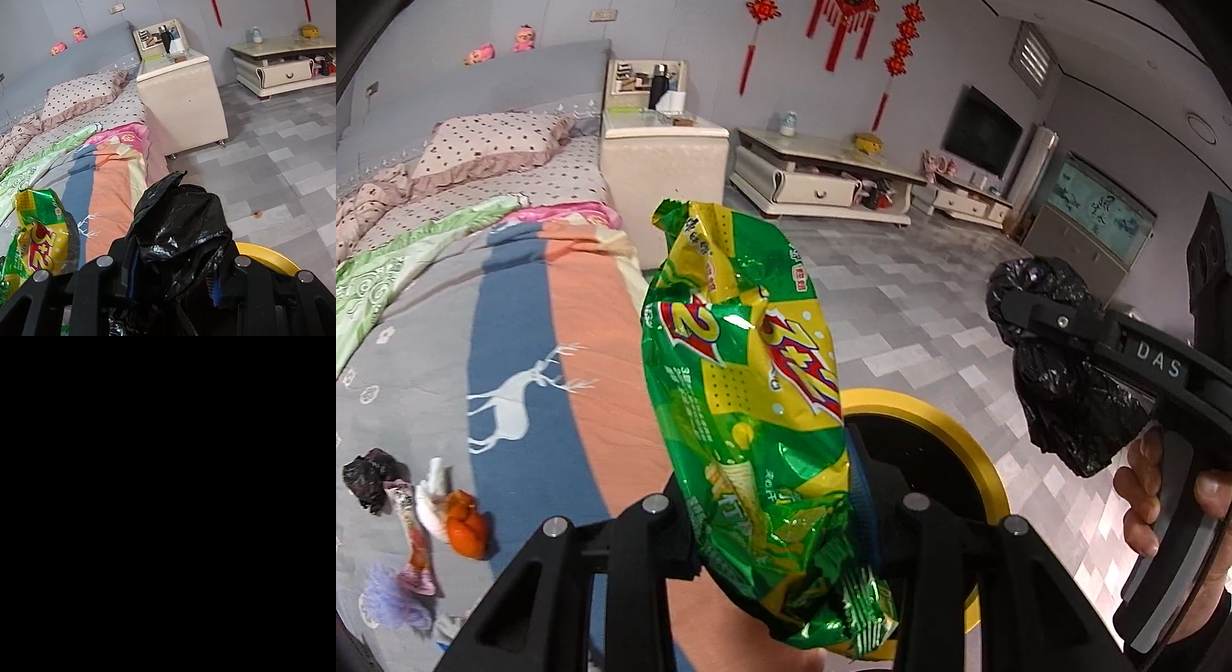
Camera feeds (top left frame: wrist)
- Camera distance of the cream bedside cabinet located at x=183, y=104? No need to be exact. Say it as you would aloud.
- one hundred twenty-five centimetres
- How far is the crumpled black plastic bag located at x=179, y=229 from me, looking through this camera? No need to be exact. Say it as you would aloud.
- nine centimetres
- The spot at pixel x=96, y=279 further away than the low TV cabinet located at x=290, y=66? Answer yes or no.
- no
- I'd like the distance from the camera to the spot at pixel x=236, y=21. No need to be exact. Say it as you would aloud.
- one hundred eighty-seven centimetres
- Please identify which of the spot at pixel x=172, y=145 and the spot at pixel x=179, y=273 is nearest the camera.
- the spot at pixel x=179, y=273
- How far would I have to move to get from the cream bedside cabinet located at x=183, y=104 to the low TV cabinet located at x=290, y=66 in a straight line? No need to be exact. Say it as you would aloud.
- one hundred twenty centimetres
